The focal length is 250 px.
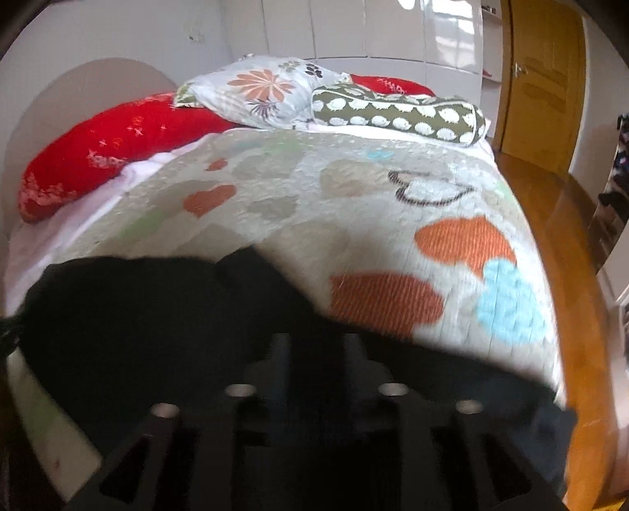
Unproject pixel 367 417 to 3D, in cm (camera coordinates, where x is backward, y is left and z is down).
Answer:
(-6.6, -1.7, 5.0)

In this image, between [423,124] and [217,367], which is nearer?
[217,367]

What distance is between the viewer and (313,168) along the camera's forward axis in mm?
379

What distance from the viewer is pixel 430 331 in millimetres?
167

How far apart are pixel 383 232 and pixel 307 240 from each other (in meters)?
0.075

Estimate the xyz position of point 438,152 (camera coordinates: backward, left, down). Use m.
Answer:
(-0.416, -0.235, -0.202)

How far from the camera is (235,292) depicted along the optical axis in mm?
179

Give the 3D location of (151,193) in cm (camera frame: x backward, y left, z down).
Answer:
(-42.6, 32.6, -13.3)

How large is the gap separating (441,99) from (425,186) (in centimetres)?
32.1

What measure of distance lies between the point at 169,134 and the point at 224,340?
0.727m

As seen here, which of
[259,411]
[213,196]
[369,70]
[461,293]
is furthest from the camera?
[369,70]

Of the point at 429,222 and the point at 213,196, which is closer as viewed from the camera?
the point at 429,222

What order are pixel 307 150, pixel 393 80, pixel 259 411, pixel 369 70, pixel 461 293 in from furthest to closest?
pixel 369 70, pixel 393 80, pixel 307 150, pixel 461 293, pixel 259 411

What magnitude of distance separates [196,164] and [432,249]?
479mm

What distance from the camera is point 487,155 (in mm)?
497

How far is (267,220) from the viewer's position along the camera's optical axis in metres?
0.293

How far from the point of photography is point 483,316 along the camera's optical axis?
16.8cm

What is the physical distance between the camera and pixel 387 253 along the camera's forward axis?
0.225 m

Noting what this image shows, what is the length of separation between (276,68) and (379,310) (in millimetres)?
780

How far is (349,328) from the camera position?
16.7cm

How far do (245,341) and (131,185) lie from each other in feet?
1.887

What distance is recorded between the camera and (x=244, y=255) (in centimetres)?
20.2

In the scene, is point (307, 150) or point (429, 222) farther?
point (307, 150)
